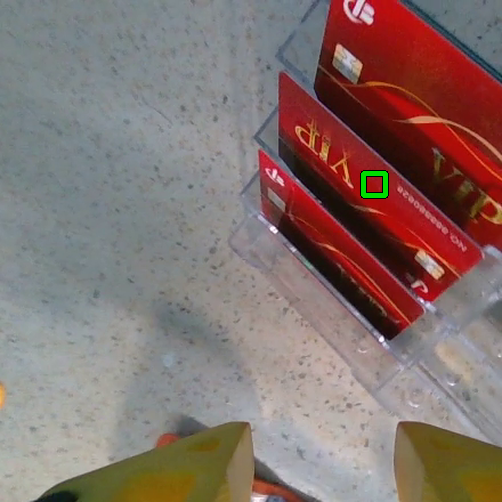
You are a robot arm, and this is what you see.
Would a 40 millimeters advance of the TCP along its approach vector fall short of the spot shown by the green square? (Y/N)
Y

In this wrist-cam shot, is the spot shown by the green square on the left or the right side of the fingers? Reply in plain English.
To bring the tool in line with the spot shown by the green square, nudge it right.

